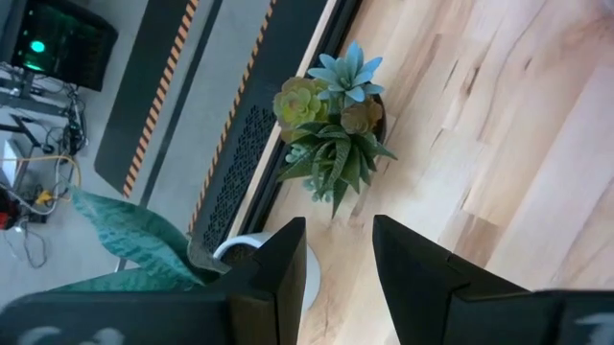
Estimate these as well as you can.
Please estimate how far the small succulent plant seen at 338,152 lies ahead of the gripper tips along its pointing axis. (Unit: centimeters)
13.2 cm
